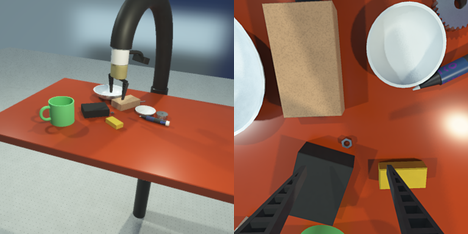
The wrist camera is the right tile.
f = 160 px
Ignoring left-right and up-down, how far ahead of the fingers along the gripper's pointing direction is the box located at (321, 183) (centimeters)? 4.7 cm
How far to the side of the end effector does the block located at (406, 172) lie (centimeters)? Right: 7.3 cm
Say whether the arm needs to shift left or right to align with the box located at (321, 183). Left
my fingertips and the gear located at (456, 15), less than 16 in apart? Yes
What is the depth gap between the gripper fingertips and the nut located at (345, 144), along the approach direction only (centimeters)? 7.4 cm
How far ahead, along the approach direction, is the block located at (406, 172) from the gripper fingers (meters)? 0.055 m
